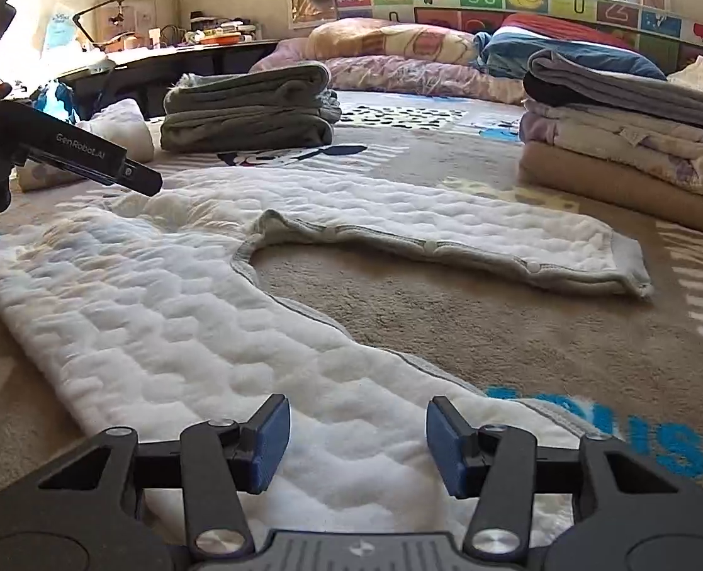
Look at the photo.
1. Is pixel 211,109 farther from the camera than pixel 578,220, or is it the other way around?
I'd go with pixel 211,109.
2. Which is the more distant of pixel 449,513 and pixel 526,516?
I'd go with pixel 449,513.
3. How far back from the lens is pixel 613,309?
Looks like 242 mm.
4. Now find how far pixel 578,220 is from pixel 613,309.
106 mm or so.
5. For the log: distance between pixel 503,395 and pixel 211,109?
Roughly 583 mm.
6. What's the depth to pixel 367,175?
I'd estimate 477 mm.
